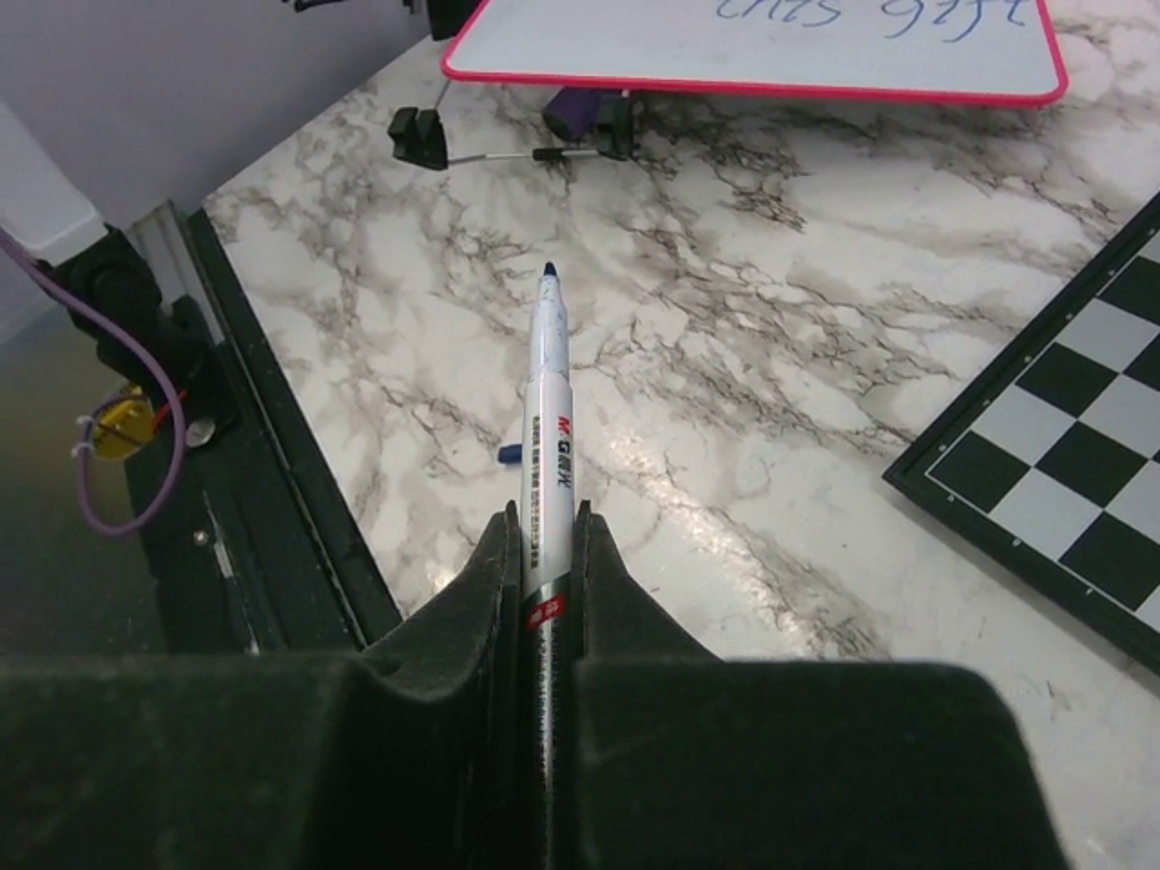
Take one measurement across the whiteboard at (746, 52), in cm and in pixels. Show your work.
Physical size ≈ 41.5 cm
Edges: (446, 52), (1057, 52)
Size in pixels = 1057 - 446 = 611 px
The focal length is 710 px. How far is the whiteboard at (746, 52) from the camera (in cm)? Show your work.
Depth = focal length * physical size / size in pixels = 710 * 41.5 / 611 = 48.2 cm
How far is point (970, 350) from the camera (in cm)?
41.9
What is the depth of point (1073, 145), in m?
0.465
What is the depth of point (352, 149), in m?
0.741
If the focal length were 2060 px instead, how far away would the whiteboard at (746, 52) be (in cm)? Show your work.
Depth = focal length * physical size / size in pixels = 2060 * 41.5 / 611 = 139.9 cm
